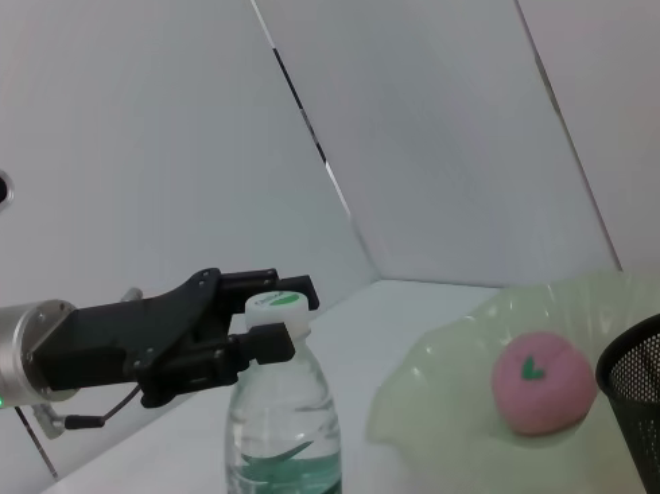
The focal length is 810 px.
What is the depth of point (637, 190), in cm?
61.5
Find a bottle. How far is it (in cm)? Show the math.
Pixel: (284, 431)
Edges: (233, 392), (329, 392)
Span in pixels = 329 - 233 = 96 px
Physical span ~ 4.9 cm
Depth = focal length * physical span / span in pixels = 810 * 4.9 / 96 = 41.3 cm
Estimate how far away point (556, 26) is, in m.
0.601
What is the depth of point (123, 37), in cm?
85.9
